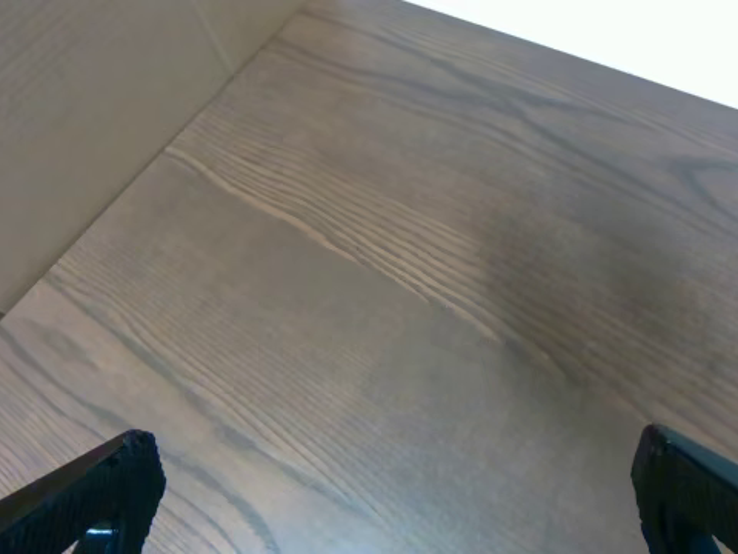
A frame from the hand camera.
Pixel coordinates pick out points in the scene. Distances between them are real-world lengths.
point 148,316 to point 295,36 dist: 40.0 cm
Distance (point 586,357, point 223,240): 37.1 cm
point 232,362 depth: 46.9 cm
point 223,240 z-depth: 52.8 cm
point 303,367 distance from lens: 45.6 cm
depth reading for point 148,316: 50.4 cm
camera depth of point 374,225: 50.8 cm
